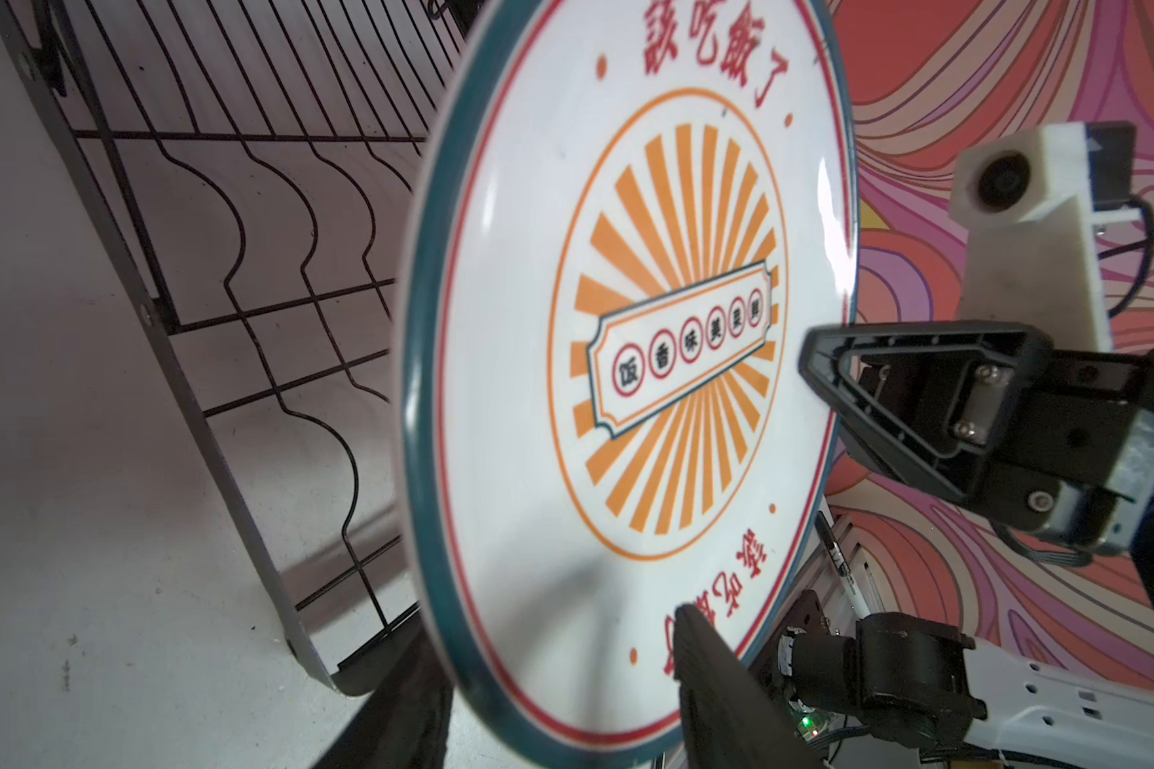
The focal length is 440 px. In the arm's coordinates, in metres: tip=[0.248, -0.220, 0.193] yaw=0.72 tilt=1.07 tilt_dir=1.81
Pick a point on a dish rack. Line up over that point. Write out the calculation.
Dish rack: pixel (171, 105)
Where the gripper would land: (563, 637)
Offset right in the image ≈ -0.121 m
Offset up in the image ≈ 0.212 m
Image right, in the arm's axes = (cos(yaw), sin(yaw)) = (cos(0.72), sin(0.72)) = (0.752, 0.659)
Image up, in the arm's axes = (-sin(yaw), cos(yaw)) = (-0.659, 0.752)
Move = offset right × image right + offset up × image up = -0.121 × (0.752, 0.659) + 0.212 × (-0.659, 0.752) = (-0.231, 0.080) m
Target = tip + move = (0.248, -0.220) + (-0.231, 0.080) = (0.017, -0.140) m
Length of the move = √((-0.231)² + 0.080²) = 0.244 m
Lined up before moving (within 0.02 m)? 0.244 ≥ 0.02, so no
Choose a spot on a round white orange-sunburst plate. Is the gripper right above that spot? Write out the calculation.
Round white orange-sunburst plate: pixel (629, 257)
Where the gripper would land: (563, 637)
Offset right in the image ≈ -0.009 m, ignoring height (the point only appears right of the landing spot because of the viewpoint)
Offset up in the image ≈ 0.069 m
Image right, in the arm's axes = (cos(yaw), sin(yaw)) = (cos(0.72), sin(0.72)) = (0.752, 0.659)
Image up, in the arm's axes = (-sin(yaw), cos(yaw)) = (-0.659, 0.752)
Move = offset right × image right + offset up × image up = -0.009 × (0.752, 0.659) + 0.069 × (-0.659, 0.752) = (-0.052, 0.046) m
Target = tip + move = (0.248, -0.220) + (-0.052, 0.046) = (0.196, -0.174) m
Length of the move = √((-0.052)² + 0.046²) = 0.069 m
Lined up (within 0.02 m)? 0.069 ≥ 0.02, so no
